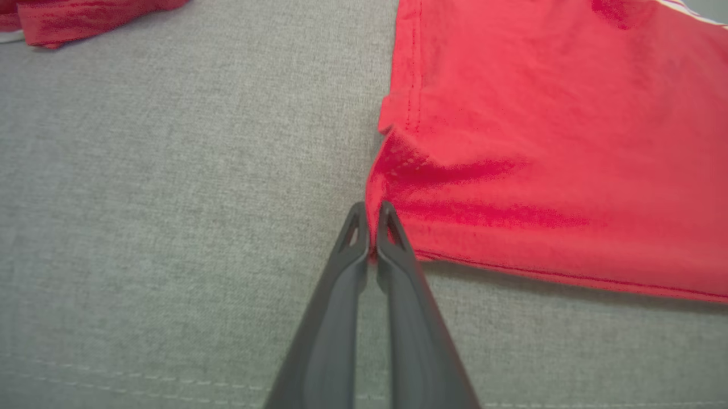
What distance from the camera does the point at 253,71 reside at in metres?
0.14

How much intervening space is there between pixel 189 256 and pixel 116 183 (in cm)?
4.6

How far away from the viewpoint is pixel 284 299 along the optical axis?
0.332ft

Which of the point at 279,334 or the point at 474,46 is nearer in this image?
the point at 279,334

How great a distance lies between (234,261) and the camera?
105mm

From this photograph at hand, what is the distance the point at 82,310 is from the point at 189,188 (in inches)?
2.18

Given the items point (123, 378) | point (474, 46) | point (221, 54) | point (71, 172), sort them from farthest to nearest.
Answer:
point (474, 46) > point (221, 54) > point (71, 172) > point (123, 378)

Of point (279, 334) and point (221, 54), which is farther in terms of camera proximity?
point (221, 54)

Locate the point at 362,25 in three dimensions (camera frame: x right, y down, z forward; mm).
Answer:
(-1, -108, 174)

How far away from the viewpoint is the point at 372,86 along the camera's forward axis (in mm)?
148

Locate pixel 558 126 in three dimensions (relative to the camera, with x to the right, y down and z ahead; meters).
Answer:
(0.109, -0.039, 0.153)

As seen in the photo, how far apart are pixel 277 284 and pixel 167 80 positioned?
0.385ft

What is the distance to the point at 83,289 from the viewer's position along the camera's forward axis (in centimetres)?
9.5

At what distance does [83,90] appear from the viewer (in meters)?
0.13

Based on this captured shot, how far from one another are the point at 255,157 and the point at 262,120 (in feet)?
0.07

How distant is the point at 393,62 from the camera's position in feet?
0.53

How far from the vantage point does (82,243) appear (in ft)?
0.33

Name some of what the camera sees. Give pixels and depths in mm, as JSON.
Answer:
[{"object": "garment", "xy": [568, 142], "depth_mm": 148}]
